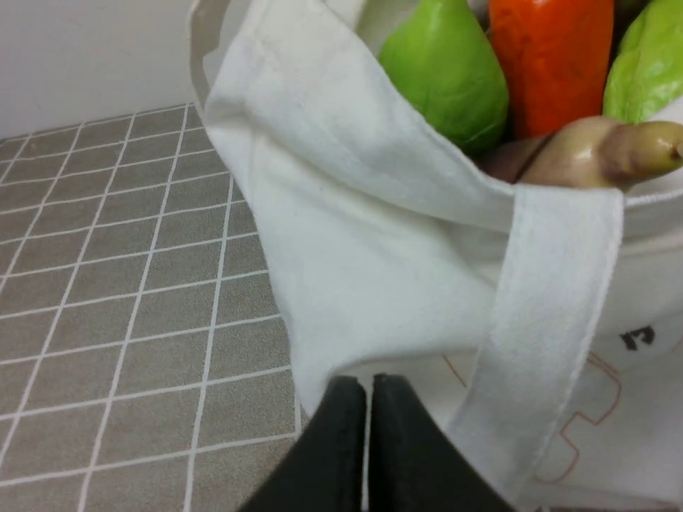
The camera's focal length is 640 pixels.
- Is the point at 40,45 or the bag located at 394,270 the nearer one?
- the bag located at 394,270
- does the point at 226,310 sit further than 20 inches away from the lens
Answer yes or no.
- no
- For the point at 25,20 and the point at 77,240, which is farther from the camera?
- the point at 25,20
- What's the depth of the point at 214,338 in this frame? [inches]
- 13.7 inches
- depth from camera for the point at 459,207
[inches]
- 6.4 inches
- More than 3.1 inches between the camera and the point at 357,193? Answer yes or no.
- yes
